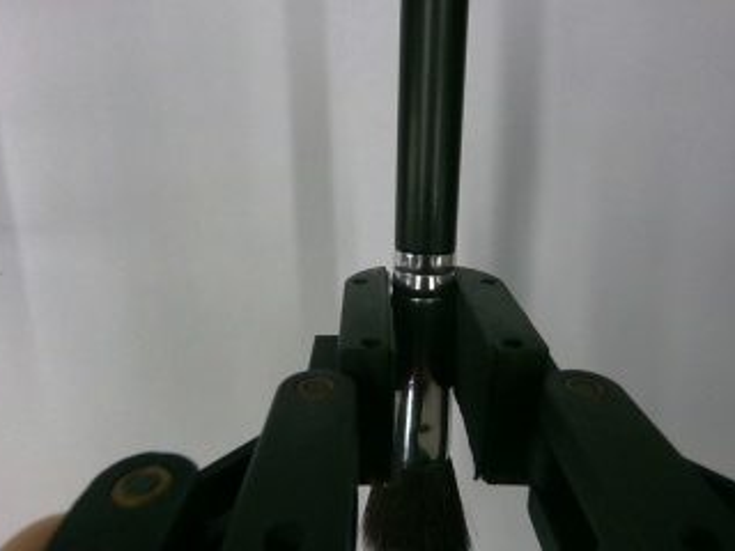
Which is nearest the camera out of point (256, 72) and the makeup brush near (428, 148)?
makeup brush near (428, 148)
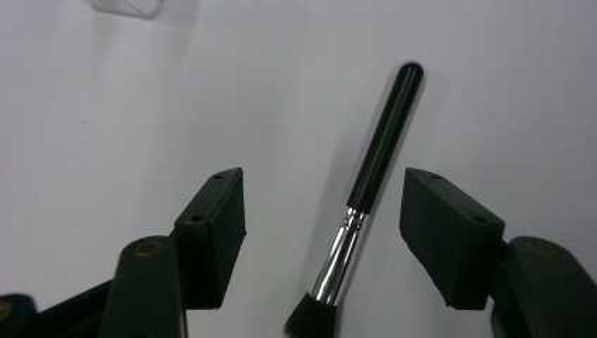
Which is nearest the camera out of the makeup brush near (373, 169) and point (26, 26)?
makeup brush near (373, 169)
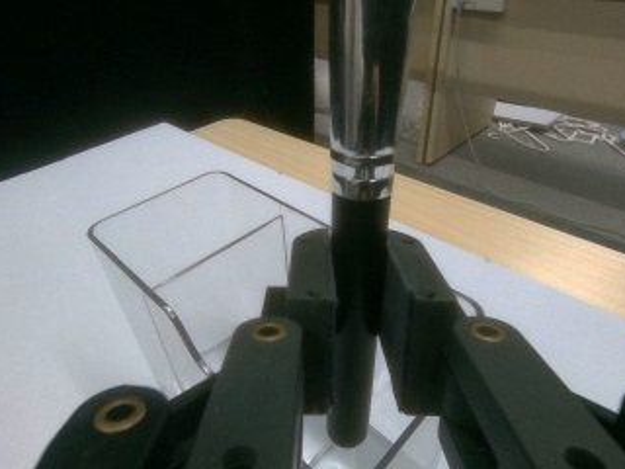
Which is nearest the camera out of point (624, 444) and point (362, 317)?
point (624, 444)
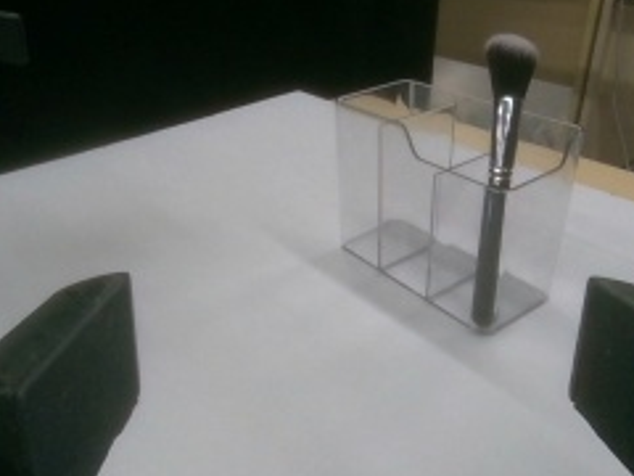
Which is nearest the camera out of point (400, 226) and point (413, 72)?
point (400, 226)
